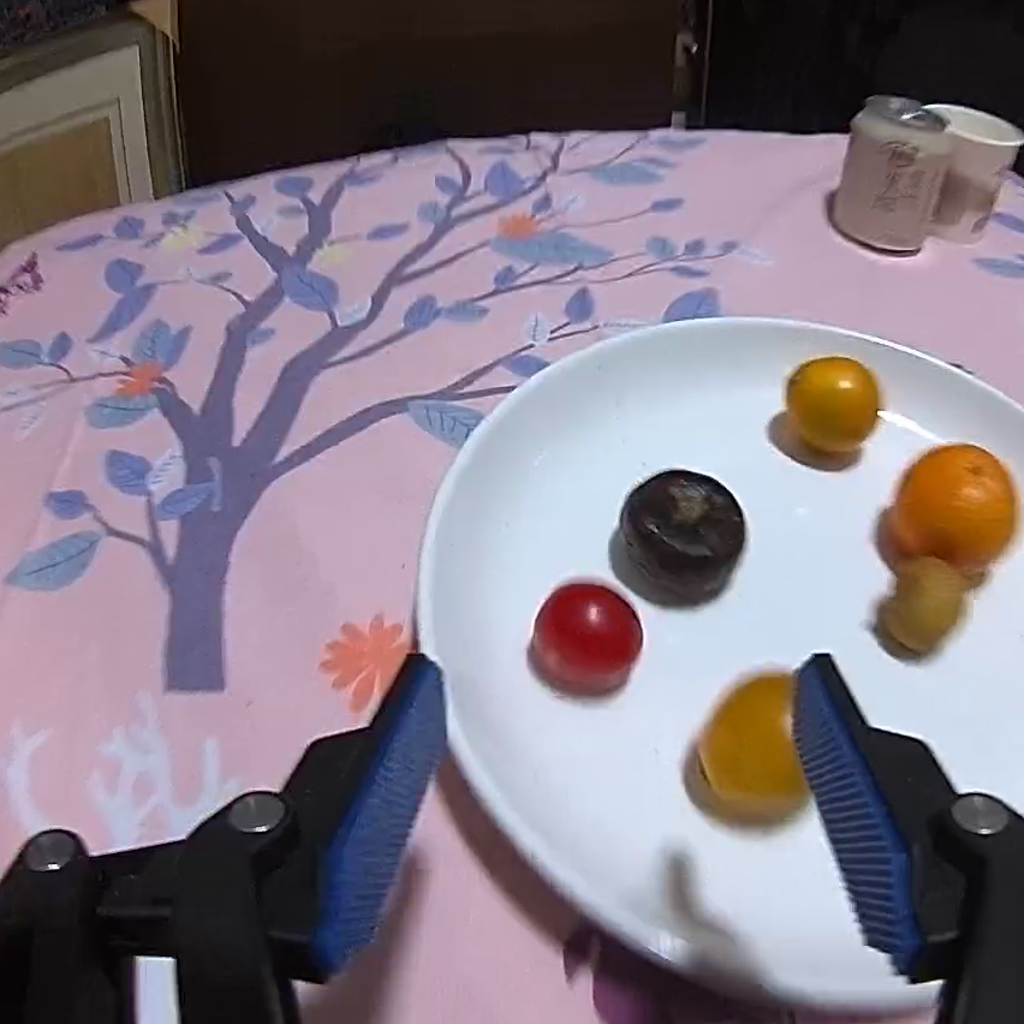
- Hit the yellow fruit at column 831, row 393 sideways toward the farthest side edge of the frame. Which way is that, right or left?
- Left
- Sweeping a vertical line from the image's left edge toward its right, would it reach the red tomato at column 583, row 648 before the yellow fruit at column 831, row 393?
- Yes
